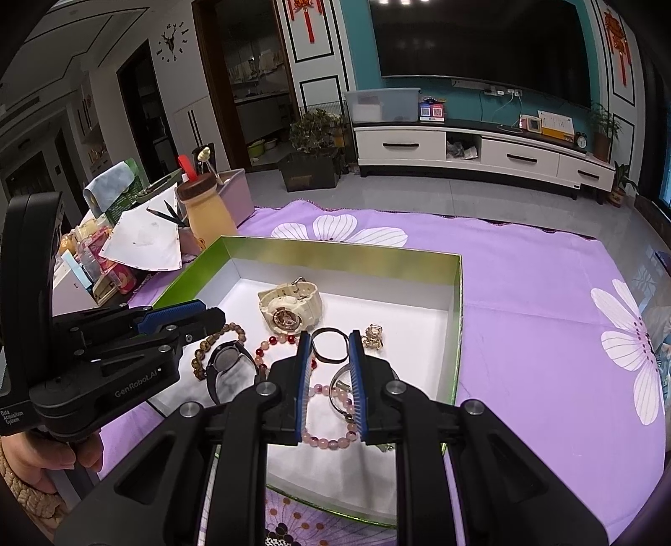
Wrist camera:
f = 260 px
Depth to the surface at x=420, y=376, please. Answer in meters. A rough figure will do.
About 0.20 m.

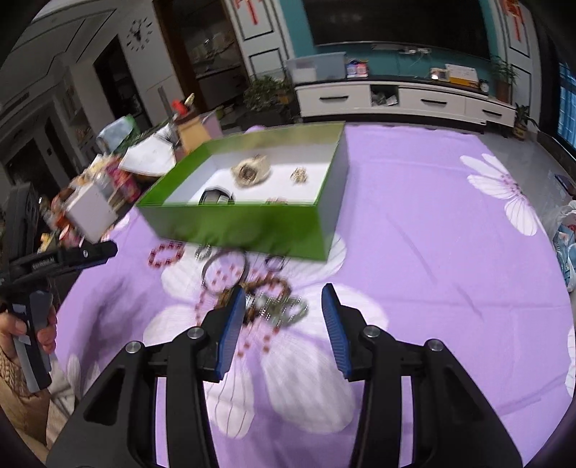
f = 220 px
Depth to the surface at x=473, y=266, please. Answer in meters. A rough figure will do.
About 0.16 m.

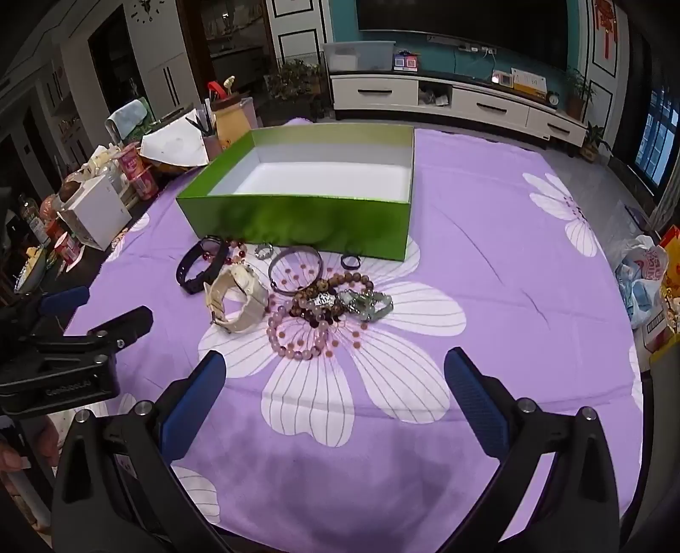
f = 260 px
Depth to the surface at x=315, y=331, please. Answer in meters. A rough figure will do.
About 0.23 m.

